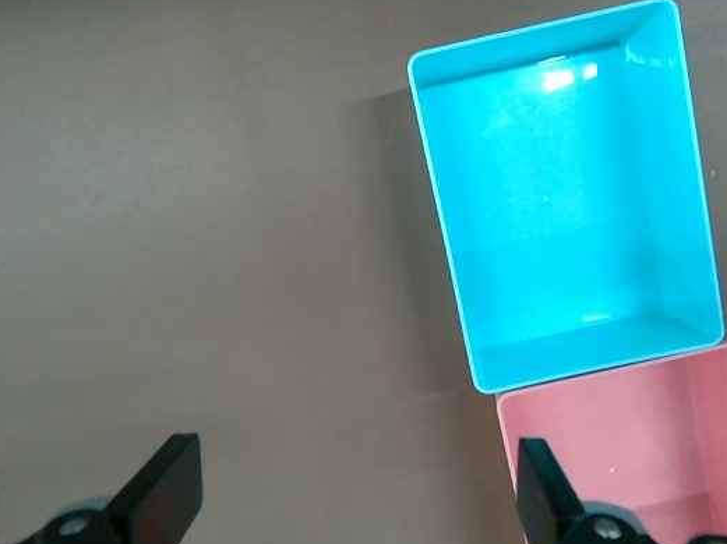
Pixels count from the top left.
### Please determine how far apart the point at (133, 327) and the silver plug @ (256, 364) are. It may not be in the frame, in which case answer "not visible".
not visible

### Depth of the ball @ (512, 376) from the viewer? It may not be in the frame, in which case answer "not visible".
not visible

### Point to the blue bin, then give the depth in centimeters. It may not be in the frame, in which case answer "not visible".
(564, 182), 56.9 centimetres

